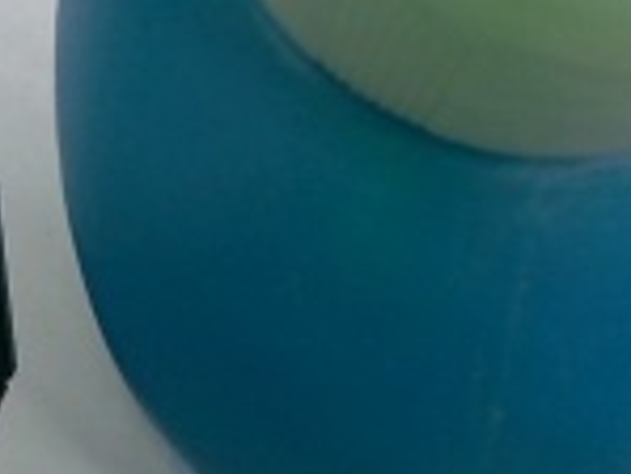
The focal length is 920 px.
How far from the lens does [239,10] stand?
0.150ft

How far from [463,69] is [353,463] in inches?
0.98

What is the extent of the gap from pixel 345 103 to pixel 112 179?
16 millimetres

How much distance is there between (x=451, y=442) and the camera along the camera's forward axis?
0.051 metres

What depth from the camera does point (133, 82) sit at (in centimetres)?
5.0

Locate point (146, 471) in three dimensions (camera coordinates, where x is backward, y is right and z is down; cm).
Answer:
(-20.6, -3.8, 5.2)

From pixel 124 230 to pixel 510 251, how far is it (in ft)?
0.071

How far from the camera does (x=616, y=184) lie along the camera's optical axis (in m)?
0.046

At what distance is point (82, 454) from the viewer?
20.5 centimetres

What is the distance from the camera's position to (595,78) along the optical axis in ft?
0.115

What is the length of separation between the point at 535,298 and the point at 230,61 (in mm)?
20

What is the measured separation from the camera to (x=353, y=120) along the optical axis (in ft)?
0.147

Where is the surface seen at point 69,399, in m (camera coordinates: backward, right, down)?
(-0.208, -0.055, 0.037)

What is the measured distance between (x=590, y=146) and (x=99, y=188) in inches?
1.08

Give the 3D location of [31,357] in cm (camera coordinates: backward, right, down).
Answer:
(-20.9, -6.5, 2.7)

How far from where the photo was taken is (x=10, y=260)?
0.214 m

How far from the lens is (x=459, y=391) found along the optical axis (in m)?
0.049
